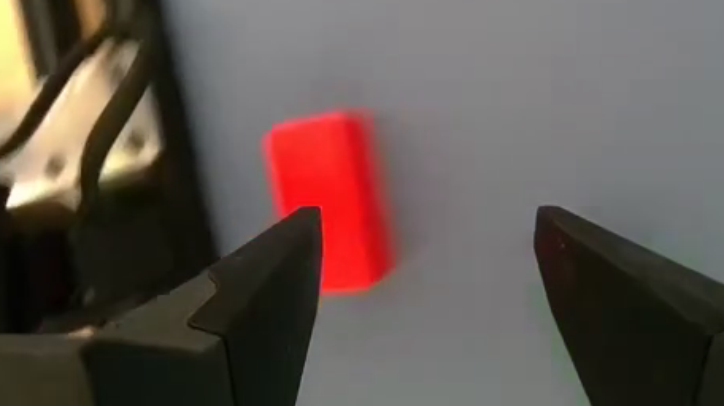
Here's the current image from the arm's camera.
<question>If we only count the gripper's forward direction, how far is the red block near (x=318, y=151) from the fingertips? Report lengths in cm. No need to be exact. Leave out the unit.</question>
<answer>7</answer>
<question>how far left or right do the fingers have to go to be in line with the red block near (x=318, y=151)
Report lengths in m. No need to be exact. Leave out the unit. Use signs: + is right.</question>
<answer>-0.03</answer>
